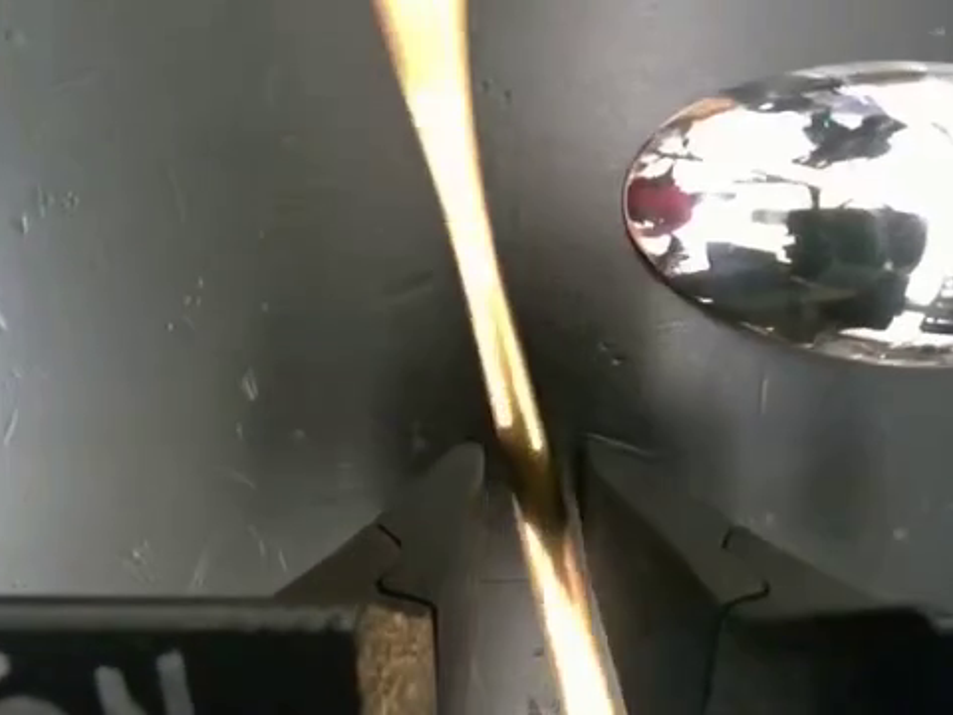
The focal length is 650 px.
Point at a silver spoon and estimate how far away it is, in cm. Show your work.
Pixel: (862, 209)
Edges: (860, 64), (860, 360)
Size in the image = 360 - 64 = 296 px
True size ~ 4.3 cm
Depth = focal length * true size / size in the image = 650 * 4.3 / 296 = 9.4 cm
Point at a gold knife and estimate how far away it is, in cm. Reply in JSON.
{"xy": [465, 259], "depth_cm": 10.3}
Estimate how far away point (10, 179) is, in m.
0.106
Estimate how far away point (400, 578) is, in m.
0.061
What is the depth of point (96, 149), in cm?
10.4
